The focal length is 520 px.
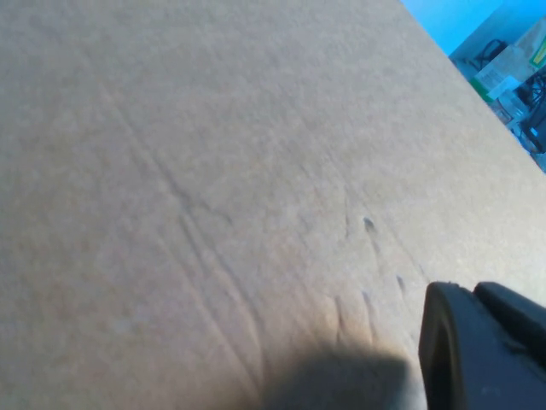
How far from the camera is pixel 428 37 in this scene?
0.816ft

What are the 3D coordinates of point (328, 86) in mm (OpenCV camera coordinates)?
(18, -42, 175)

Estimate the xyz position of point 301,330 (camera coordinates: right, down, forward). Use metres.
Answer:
(0.006, 0.027, 0.114)

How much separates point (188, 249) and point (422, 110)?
12.9cm

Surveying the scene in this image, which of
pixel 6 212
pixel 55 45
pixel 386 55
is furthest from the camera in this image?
pixel 386 55

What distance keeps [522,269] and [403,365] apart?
0.078 m

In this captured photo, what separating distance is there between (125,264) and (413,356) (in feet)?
0.240

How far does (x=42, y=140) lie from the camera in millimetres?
105

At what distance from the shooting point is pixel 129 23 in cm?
13.9

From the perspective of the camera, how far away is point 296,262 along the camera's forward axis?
0.407 ft

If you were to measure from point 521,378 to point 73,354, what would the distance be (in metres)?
0.071

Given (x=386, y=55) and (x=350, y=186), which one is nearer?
(x=350, y=186)

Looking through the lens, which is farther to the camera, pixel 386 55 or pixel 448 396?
pixel 386 55

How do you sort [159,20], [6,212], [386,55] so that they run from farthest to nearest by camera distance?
1. [386,55]
2. [159,20]
3. [6,212]

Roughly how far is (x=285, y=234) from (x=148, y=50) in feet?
0.198

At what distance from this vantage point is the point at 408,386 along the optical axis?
122 mm

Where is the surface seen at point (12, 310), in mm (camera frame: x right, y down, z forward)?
(-43, 16, 85)

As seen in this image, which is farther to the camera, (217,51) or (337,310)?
(217,51)

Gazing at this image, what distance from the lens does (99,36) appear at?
130mm

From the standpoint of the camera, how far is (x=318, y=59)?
182 millimetres

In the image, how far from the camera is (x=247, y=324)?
0.108 metres

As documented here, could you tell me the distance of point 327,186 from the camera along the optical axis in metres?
0.145

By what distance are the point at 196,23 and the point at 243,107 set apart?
3.2cm
